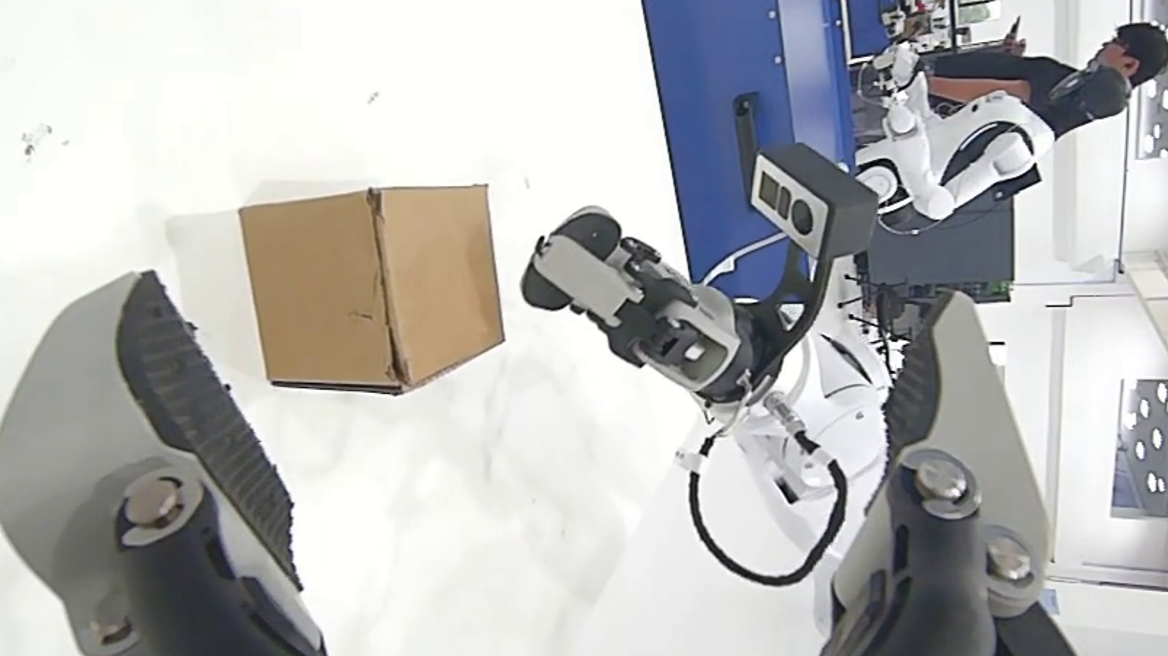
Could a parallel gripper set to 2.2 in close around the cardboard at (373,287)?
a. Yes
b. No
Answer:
b
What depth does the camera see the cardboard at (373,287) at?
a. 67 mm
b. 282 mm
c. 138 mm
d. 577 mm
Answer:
b
